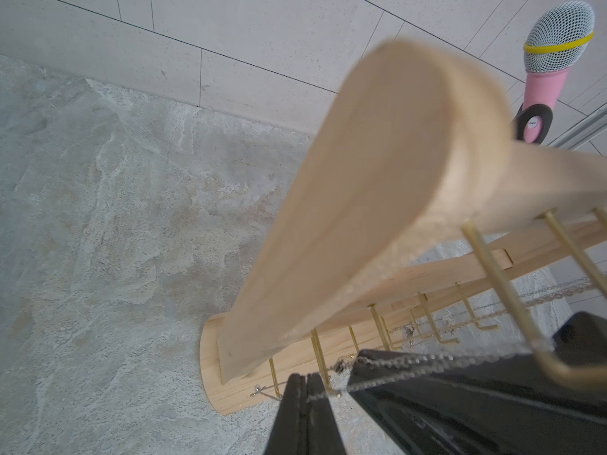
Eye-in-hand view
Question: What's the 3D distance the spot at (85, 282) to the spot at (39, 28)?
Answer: 320 millimetres

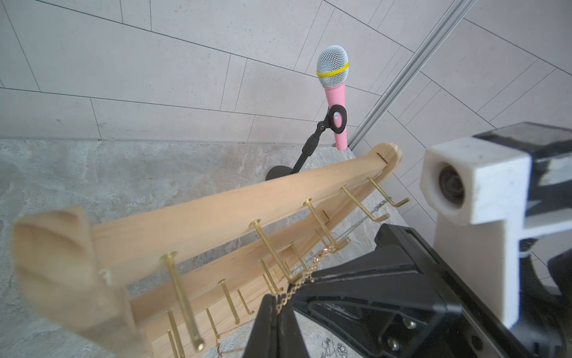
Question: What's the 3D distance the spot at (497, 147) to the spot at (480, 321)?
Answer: 87 millimetres

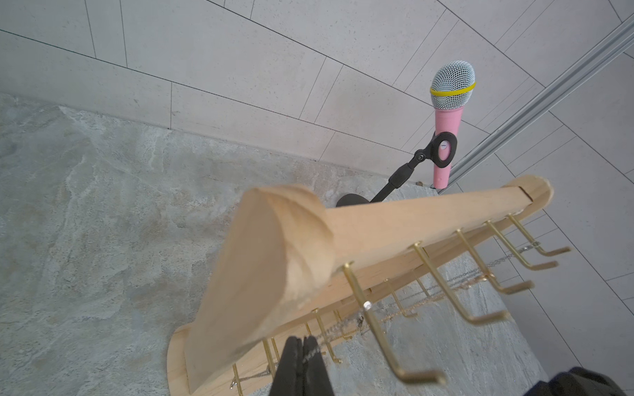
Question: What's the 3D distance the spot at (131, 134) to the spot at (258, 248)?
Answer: 429 millimetres

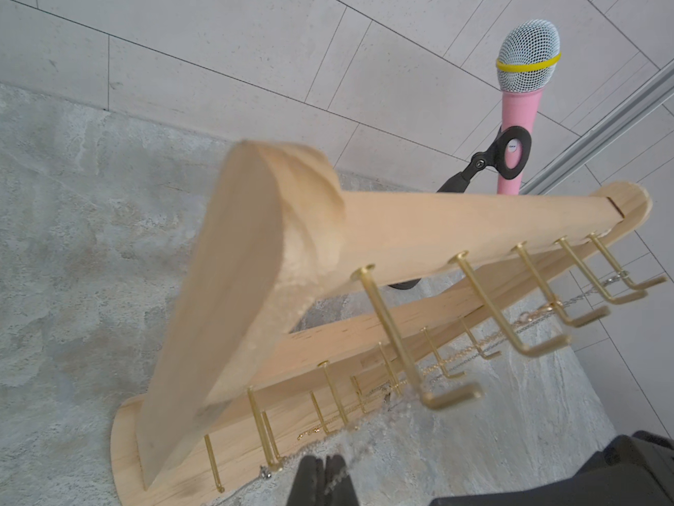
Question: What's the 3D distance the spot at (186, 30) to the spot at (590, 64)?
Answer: 574 millimetres

